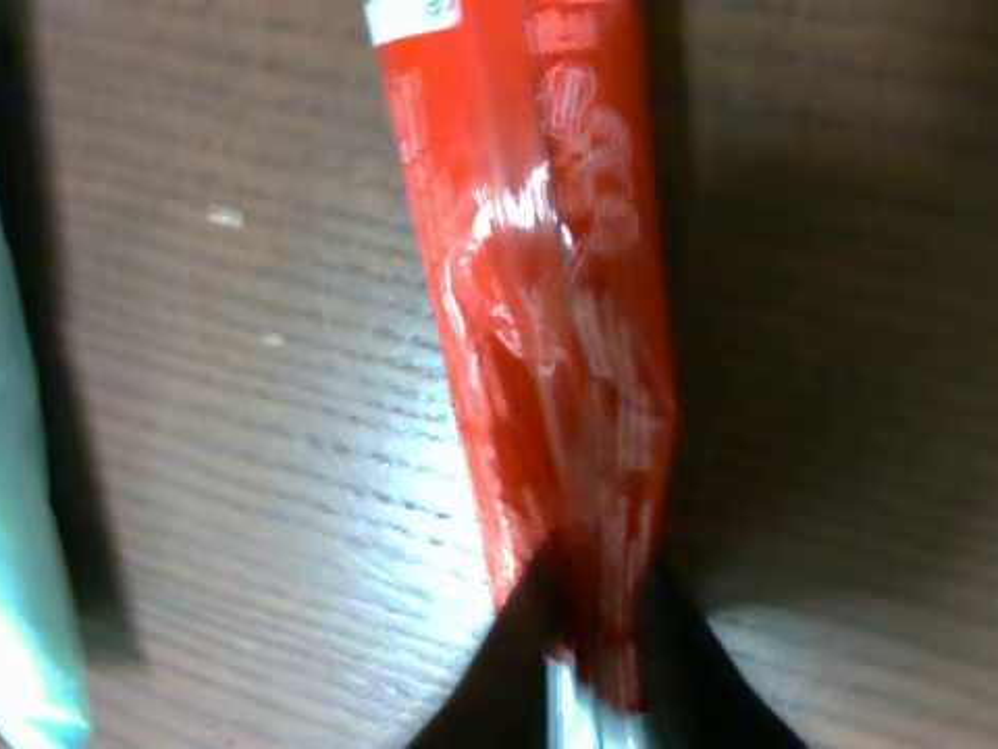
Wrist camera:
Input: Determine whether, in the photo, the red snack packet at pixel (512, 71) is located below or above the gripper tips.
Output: The red snack packet at pixel (512, 71) appears above the gripper tips in the photo.
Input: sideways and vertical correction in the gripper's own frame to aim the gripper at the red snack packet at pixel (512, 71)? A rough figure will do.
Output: It's 1 cm left and 7 cm up.
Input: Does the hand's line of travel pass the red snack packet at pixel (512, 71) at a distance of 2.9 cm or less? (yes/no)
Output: no
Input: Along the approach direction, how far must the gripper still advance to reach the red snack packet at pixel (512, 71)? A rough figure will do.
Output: Estimated 1 cm.
